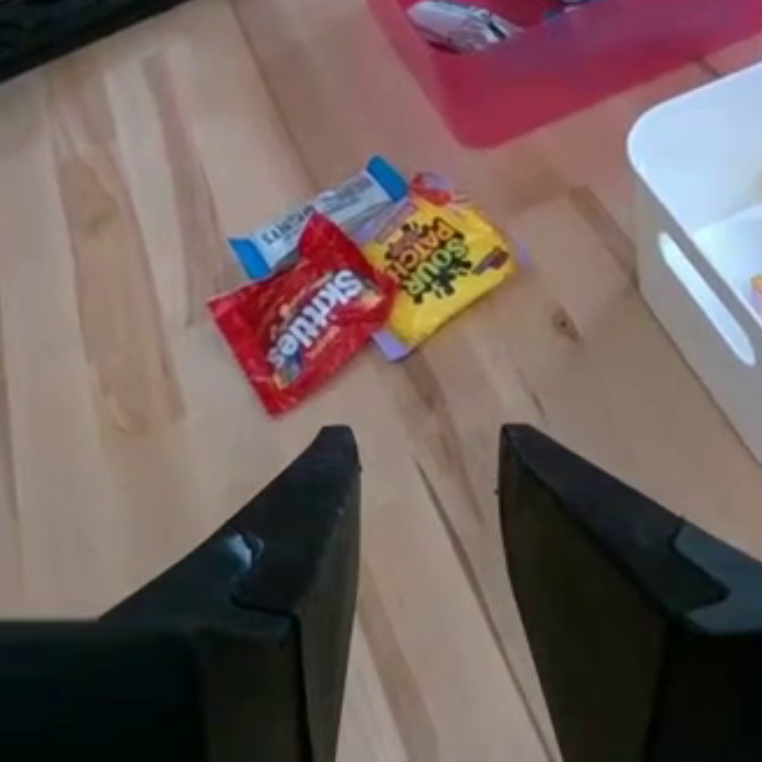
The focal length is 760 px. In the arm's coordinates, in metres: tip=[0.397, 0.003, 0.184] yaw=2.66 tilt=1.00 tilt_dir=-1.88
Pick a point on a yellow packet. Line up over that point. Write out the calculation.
Yellow packet: pixel (436, 248)
Where the gripper would land: (544, 700)
Error right in the picture ≈ -0.023 m
Error up in the picture ≈ 0.187 m
Picture right, in the arm's axes = (cos(yaw), sin(yaw)) = (cos(2.66), sin(2.66)) = (-0.886, 0.463)
Picture up, in the arm's axes = (-sin(yaw), cos(yaw)) = (-0.463, -0.886)
Move = error right * picture right + error up * picture up = -0.023 * (-0.886, 0.463) + 0.187 * (-0.463, -0.886) = (-0.066, -0.176) m
Goal = tip + move = (0.397, 0.003) + (-0.066, -0.176) = (0.331, -0.173) m
Length of the move = sqrt((-0.066)^2 + (-0.176)^2) = 0.188 m
Lined up already (within 0.02 m)? 0.188 >= 0.02, so no
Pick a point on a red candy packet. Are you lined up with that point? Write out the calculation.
Red candy packet: pixel (301, 318)
Where the gripper would land: (544, 700)
Error right in the picture ≈ -0.086 m
Error up in the picture ≈ 0.158 m
Picture right, in the arm's axes = (cos(yaw), sin(yaw)) = (cos(2.66), sin(2.66)) = (-0.886, 0.463)
Picture up, in the arm's axes = (-sin(yaw), cos(yaw)) = (-0.463, -0.886)
Move = error right * picture right + error up * picture up = -0.086 * (-0.886, 0.463) + 0.158 * (-0.463, -0.886) = (0.003, -0.180) m
Goal = tip + move = (0.397, 0.003) + (0.003, -0.180) = (0.400, -0.177) m
Length of the move = sqrt(0.003^2 + (-0.180)^2) = 0.180 m
Lined up (within 0.02 m)? 0.180 >= 0.02, so no
